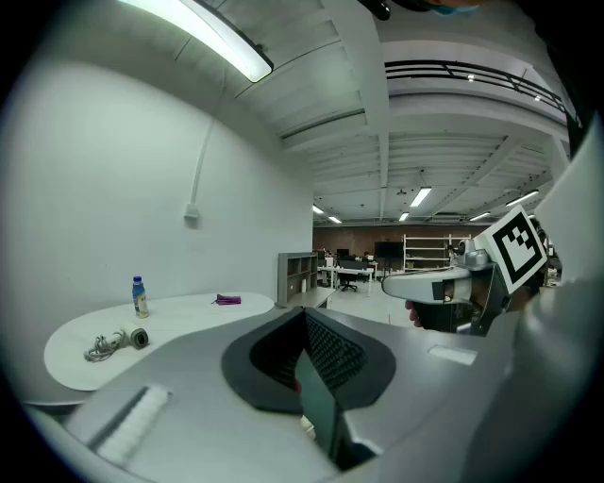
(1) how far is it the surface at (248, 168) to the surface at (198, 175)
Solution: 0.52 m
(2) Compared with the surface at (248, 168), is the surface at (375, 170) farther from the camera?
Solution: yes
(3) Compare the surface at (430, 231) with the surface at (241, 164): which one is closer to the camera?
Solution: the surface at (241, 164)
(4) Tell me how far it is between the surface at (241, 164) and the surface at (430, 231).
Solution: 6.53 m
